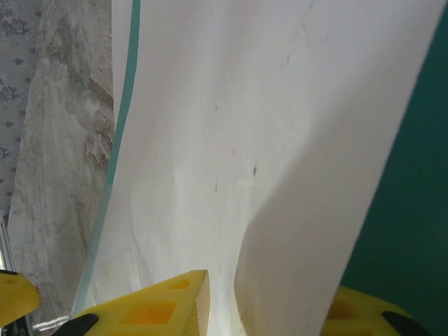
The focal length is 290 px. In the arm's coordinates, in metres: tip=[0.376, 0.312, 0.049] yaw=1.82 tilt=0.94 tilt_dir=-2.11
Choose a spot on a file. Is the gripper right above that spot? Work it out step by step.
File: pixel (243, 103)
Spot straight below the gripper: (289, 270)
Error right in the image ~ -0.019 m
Error up in the image ~ 0.073 m
Image right, in the arm's axes = (cos(yaw), sin(yaw)) = (cos(1.82), sin(1.82)) = (-0.247, 0.969)
Image up, in the arm's axes = (-sin(yaw), cos(yaw)) = (-0.969, -0.247)
Move = error right * image right + error up * image up = -0.019 * (-0.247, 0.969) + 0.073 * (-0.969, -0.247) = (-0.066, -0.036) m
Goal = tip + move = (0.376, 0.312) + (-0.066, -0.036) = (0.310, 0.276) m
Length of the move = sqrt((-0.066)**2 + (-0.036)**2) = 0.075 m
Lined up (within 0.02 m)? 0.075 >= 0.02, so no
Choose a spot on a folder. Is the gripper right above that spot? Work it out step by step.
Folder: pixel (423, 216)
Spot straight below the gripper: (289, 270)
Error right in the image ~ 0.047 m
Error up in the image ~ 0.019 m
Image right, in the arm's axes = (cos(yaw), sin(yaw)) = (cos(1.82), sin(1.82)) = (-0.247, 0.969)
Image up, in the arm's axes = (-sin(yaw), cos(yaw)) = (-0.969, -0.247)
Move = error right * image right + error up * image up = 0.047 * (-0.247, 0.969) + 0.019 * (-0.969, -0.247) = (-0.030, 0.041) m
Goal = tip + move = (0.376, 0.312) + (-0.030, 0.041) = (0.346, 0.353) m
Length of the move = sqrt((-0.030)**2 + 0.041**2) = 0.051 m
Lined up (within 0.02 m)? 0.051 >= 0.02, so no
